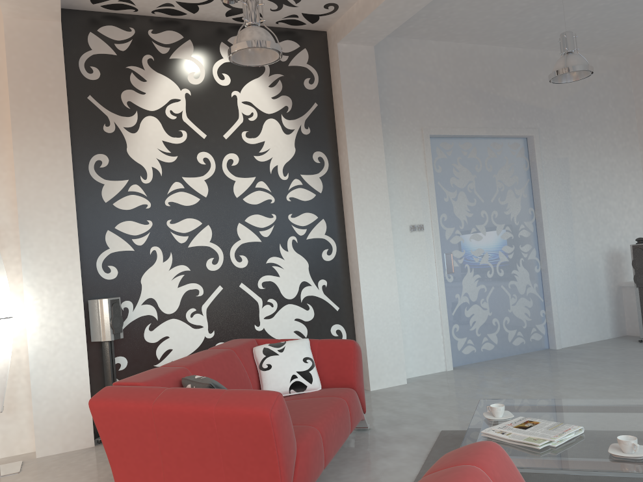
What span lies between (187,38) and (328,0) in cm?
129

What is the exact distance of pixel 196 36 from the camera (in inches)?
203

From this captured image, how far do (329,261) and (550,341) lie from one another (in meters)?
2.96

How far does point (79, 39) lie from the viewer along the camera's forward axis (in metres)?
4.76

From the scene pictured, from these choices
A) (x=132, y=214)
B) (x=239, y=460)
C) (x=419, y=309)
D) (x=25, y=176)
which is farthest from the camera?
(x=419, y=309)

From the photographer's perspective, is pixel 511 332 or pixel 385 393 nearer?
pixel 385 393

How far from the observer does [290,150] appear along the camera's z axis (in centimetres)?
544

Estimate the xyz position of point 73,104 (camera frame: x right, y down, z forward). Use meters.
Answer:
(-2.02, -1.11, 4.70)

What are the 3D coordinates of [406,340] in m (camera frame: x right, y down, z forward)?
(0.86, 1.00, 5.80)

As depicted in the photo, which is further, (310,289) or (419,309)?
(419,309)

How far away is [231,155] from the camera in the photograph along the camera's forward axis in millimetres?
5201

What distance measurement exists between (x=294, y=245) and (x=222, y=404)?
116 inches

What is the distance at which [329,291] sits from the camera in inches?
216

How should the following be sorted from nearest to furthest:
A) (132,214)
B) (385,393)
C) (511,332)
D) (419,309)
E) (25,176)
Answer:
(25,176), (132,214), (385,393), (419,309), (511,332)

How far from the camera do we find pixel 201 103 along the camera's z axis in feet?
16.8

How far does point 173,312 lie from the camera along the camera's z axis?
4.90 m

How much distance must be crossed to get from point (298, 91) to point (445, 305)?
2634 millimetres

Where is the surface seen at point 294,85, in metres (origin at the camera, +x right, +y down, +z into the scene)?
(-0.26, -1.48, 5.50)

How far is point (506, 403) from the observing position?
11.3 ft

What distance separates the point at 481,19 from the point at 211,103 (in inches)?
111

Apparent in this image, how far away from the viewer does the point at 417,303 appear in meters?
5.88

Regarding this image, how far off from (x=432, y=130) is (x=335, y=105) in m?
1.15

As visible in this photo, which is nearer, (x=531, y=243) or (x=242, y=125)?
(x=242, y=125)
